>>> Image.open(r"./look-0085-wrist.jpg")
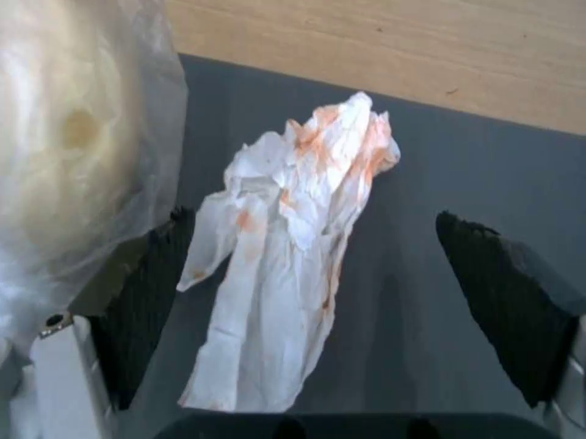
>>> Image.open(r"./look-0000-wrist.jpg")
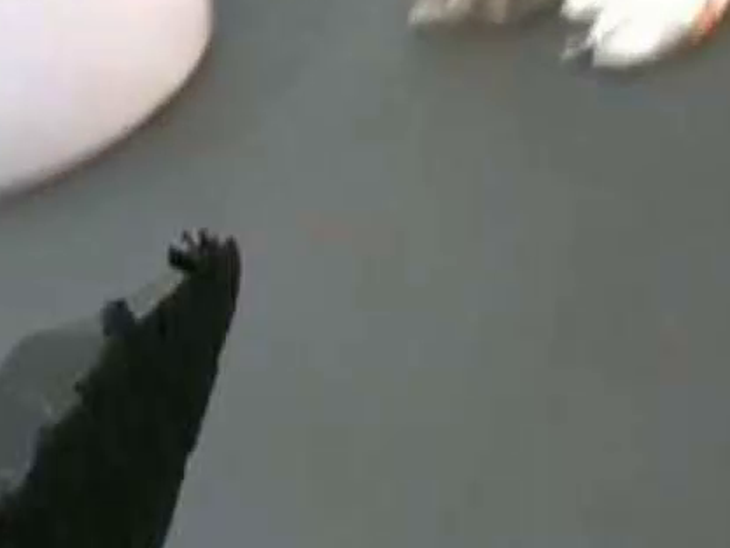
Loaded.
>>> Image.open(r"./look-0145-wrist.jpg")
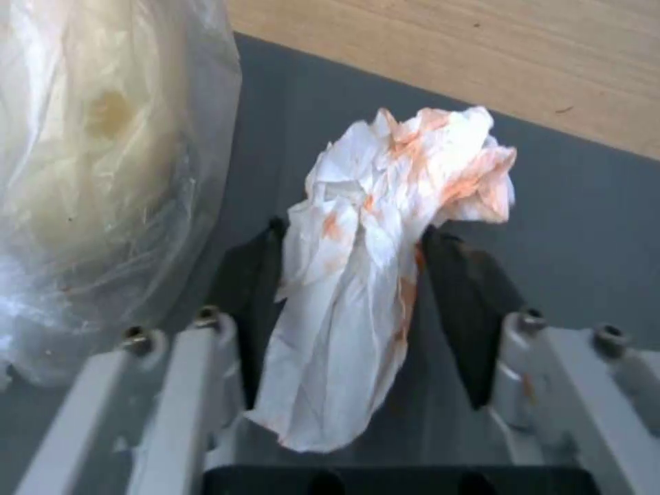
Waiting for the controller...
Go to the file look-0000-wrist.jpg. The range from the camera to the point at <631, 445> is 24.6cm.
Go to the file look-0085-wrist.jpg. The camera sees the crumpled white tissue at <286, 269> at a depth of 11.9cm.
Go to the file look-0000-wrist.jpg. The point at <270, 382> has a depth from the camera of 29.9cm.
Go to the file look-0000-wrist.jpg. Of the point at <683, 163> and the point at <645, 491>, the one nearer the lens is the point at <645, 491>.
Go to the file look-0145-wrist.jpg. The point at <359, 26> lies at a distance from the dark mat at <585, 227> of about 14.2cm.
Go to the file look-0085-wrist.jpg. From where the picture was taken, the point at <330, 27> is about 22.1cm away.
